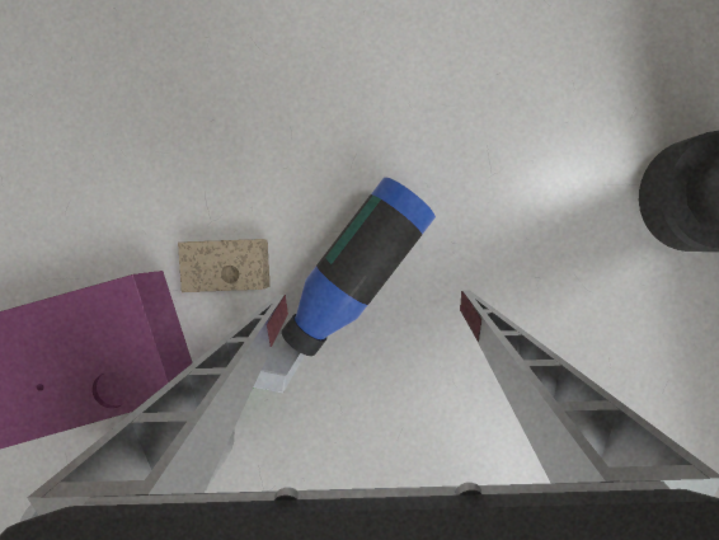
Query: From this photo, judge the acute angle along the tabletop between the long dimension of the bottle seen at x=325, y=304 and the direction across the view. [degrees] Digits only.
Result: 53
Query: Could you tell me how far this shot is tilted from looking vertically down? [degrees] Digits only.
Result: 5
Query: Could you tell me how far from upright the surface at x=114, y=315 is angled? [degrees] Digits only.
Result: 90
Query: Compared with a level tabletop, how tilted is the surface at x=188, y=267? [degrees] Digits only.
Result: 0
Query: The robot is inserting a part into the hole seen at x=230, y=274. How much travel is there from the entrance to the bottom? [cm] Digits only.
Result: 0.7
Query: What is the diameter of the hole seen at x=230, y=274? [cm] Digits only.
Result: 1.4
